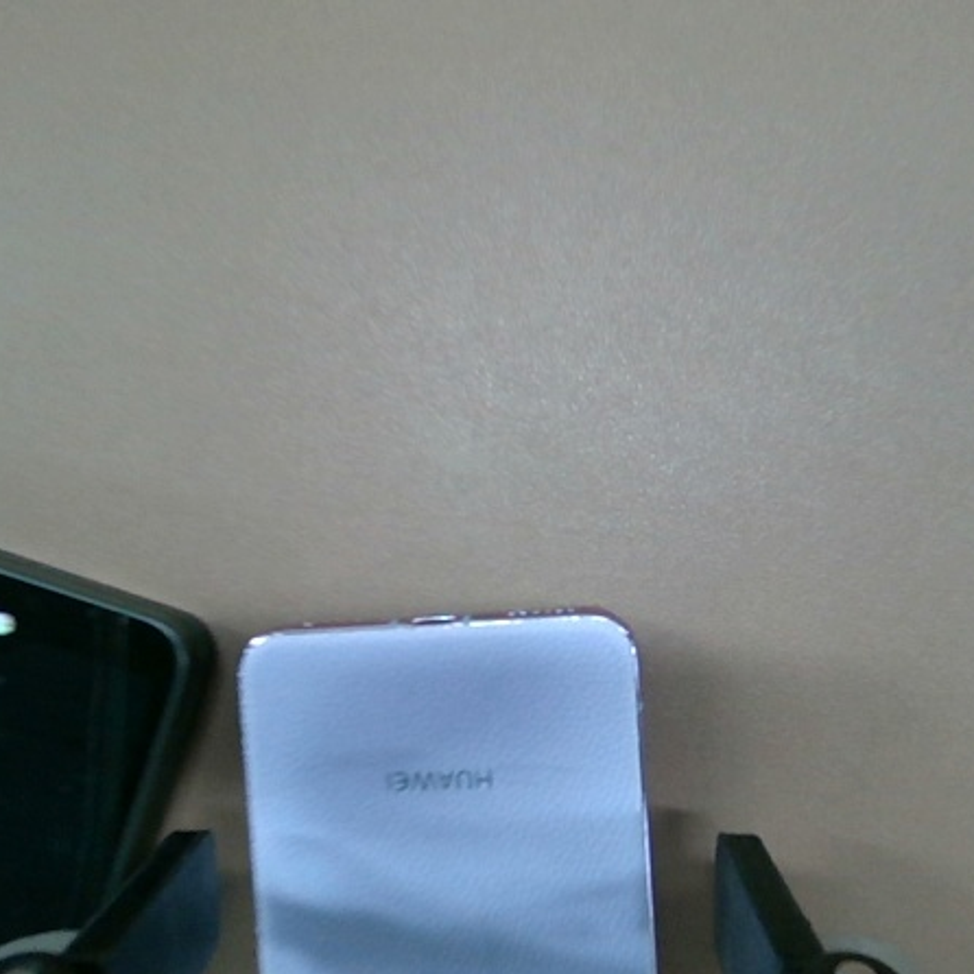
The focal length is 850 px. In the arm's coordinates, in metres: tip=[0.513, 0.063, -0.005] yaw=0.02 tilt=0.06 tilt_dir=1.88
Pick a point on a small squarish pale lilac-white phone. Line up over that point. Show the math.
Small squarish pale lilac-white phone: at (448, 830)
Where the gripper would land: (466, 853)
Error right in the image ≈ -0.001 m
Error up in the image ≈ 0.012 m
Image right, in the arm's axes = (cos(yaw), sin(yaw)) = (cos(0.02), sin(0.02)) = (1.000, 0.020)
Image up, in the arm's axes = (-sin(yaw), cos(yaw)) = (-0.020, 1.000)
Move = error right · image right + error up · image up = -0.001 · (1.000, 0.020) + 0.012 · (-0.020, 1.000) = (-0.001, 0.012) m
New position = tip + move = (0.513, 0.063) + (-0.001, 0.012) = (0.512, 0.075) m
Distance to move = √((-0.001)² + 0.012²) = 0.012 m
Lined up before moving (within 0.02 m)? 0.012 < 0.02, so yes
